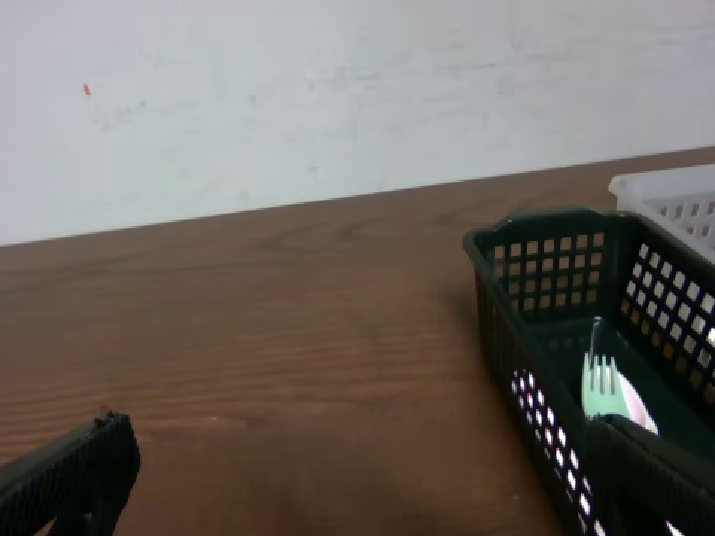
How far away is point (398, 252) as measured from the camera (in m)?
0.489

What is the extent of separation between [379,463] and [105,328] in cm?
28.0

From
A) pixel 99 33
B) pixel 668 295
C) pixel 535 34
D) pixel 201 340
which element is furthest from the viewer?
pixel 535 34

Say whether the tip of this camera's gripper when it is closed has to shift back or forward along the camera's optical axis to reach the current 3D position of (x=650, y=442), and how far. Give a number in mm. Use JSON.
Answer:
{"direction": "back", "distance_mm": 17}

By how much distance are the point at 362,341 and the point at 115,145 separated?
38.3 centimetres

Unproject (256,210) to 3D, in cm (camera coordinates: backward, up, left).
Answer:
(-60.6, 7.2, 12.6)

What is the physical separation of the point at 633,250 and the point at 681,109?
441mm

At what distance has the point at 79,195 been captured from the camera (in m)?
0.571

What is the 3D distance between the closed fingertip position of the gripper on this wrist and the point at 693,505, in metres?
0.056

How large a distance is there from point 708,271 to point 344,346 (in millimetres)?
239

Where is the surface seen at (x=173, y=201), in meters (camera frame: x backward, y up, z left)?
(-0.591, 0.081, 0.226)

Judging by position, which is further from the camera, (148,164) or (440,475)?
(148,164)

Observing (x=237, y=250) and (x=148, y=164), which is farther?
(x=148, y=164)

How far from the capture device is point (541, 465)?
26.1cm

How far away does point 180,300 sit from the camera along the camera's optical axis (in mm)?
448

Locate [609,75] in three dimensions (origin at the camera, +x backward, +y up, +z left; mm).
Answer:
(-596, 239, -312)

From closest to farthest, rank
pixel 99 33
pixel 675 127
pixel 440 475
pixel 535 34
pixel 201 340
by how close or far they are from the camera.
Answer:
1. pixel 440 475
2. pixel 201 340
3. pixel 99 33
4. pixel 535 34
5. pixel 675 127

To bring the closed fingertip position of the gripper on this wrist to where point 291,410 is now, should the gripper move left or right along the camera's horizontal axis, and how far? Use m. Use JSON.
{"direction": "left", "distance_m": 0.043}

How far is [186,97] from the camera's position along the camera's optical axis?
532mm

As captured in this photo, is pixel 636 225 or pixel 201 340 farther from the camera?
pixel 201 340

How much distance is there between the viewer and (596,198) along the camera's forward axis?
554mm

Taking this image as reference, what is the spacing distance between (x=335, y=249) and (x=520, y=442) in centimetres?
27.9

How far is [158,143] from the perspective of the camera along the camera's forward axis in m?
0.553

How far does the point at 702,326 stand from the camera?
0.924 feet

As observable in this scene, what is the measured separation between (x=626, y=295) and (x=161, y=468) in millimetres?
330

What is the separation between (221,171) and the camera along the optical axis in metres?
0.580

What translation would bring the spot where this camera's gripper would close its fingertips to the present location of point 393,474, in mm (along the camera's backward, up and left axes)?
(-181, -84, -22)
